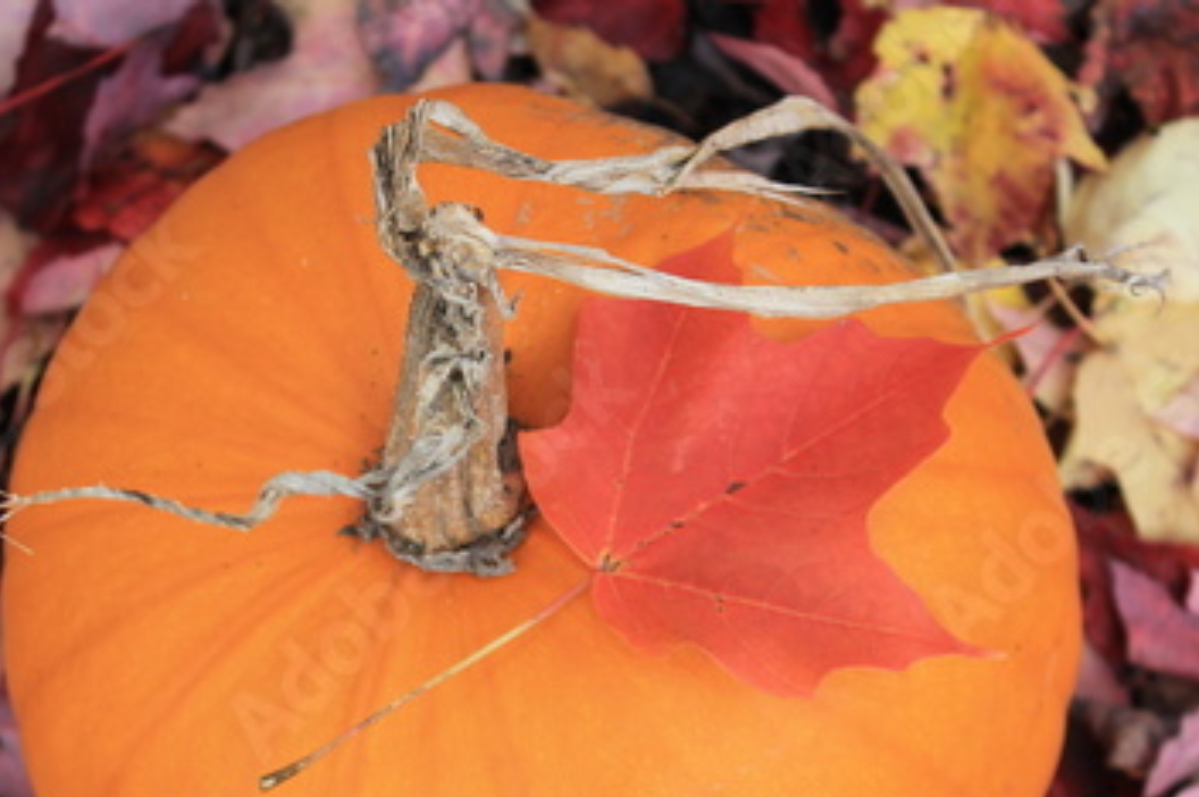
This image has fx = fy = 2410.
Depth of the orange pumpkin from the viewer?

478 millimeters

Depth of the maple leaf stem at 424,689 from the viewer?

458 millimeters

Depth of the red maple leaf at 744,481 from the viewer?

467 millimeters

